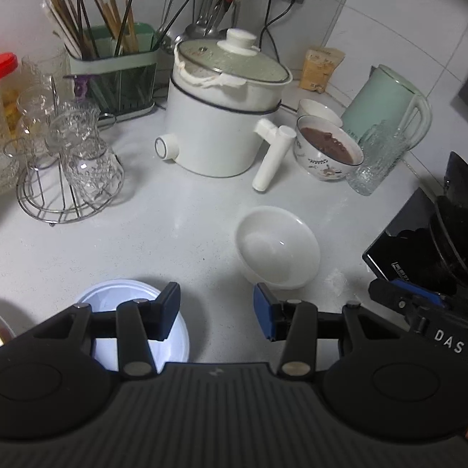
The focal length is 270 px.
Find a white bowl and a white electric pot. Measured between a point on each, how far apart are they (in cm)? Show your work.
White bowl: pixel (276, 247), depth ≈ 37.8 cm
White electric pot: pixel (210, 140), depth ≈ 36.7 cm
Offset across the image ≈ 17.7 cm
Depth offset = 37.8 − 36.7 = 1.1 cm
Distance = √(offset across the image² + depth offset²) = √(17.7² + 1.1²) = 17.7 cm
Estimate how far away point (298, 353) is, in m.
0.07
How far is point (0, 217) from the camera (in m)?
0.29
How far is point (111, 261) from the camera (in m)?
0.31
